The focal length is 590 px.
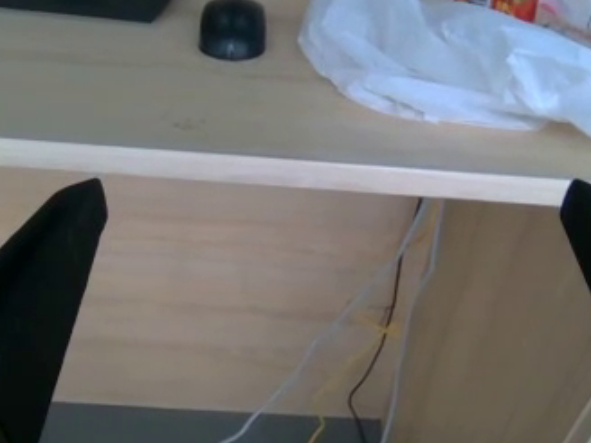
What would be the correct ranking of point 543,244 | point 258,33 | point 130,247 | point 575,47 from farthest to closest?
point 130,247
point 543,244
point 258,33
point 575,47

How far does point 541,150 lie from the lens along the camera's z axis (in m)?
0.356

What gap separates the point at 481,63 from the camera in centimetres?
33.4

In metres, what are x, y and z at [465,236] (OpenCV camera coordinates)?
(0.221, 0.022, 0.770)

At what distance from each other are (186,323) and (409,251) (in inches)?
16.82

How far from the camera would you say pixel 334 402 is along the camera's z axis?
3.926 feet

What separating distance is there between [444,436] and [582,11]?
0.586 meters

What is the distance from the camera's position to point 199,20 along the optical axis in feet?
1.607

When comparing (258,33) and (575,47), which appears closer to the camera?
(575,47)

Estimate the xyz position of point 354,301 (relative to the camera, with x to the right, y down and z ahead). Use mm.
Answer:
(100, 141, 1018)

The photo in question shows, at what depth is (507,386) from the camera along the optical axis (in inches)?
25.10

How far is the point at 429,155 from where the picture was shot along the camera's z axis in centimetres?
34.4

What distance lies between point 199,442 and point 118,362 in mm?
226

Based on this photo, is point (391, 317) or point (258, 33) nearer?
point (258, 33)

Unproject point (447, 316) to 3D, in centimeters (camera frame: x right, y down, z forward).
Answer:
(21.3, 13.5, 82.9)

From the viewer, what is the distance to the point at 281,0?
0.546 metres

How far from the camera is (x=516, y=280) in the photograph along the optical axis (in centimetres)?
62.8

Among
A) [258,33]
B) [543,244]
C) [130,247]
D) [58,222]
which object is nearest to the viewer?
[58,222]

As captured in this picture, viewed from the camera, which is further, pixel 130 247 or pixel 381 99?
pixel 130 247

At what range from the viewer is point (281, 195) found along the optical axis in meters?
0.900

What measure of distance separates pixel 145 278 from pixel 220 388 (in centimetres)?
32.3

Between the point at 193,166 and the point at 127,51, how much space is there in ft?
0.502

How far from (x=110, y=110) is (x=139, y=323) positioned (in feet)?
2.567
